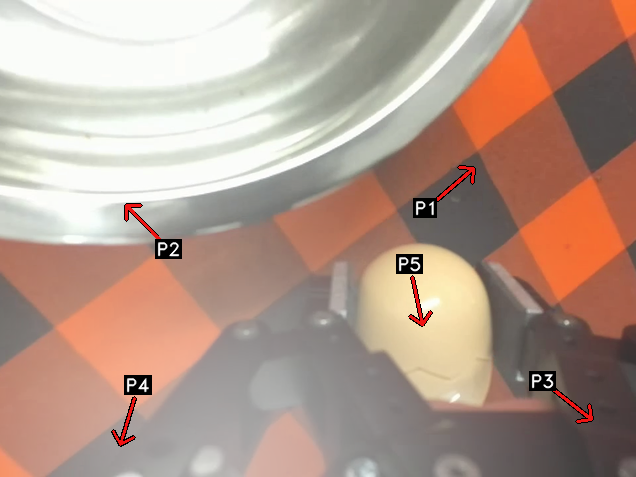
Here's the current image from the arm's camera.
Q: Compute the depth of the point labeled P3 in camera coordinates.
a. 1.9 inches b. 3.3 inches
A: b. 3.3 inches
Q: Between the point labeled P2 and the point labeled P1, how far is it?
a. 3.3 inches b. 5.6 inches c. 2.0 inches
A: b. 5.6 inches
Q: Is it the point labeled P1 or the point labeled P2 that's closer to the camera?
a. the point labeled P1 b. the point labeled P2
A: b. the point labeled P2
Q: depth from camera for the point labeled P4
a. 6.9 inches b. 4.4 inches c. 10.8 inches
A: a. 6.9 inches
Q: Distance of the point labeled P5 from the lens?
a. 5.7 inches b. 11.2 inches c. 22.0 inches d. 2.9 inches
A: a. 5.7 inches
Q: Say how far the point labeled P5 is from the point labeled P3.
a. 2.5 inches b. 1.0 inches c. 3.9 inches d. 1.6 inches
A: a. 2.5 inches
